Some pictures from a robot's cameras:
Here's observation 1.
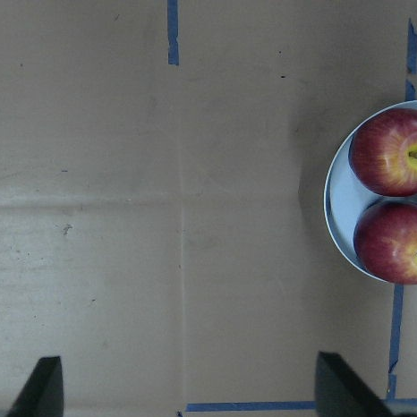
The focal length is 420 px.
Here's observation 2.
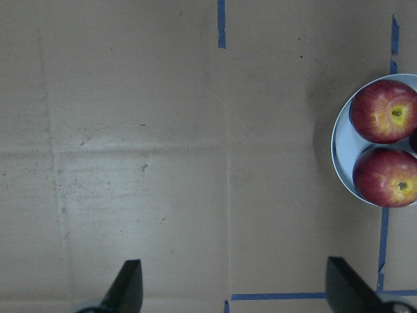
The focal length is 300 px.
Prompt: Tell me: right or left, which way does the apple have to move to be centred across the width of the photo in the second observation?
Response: left

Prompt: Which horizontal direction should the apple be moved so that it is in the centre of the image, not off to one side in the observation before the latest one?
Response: left

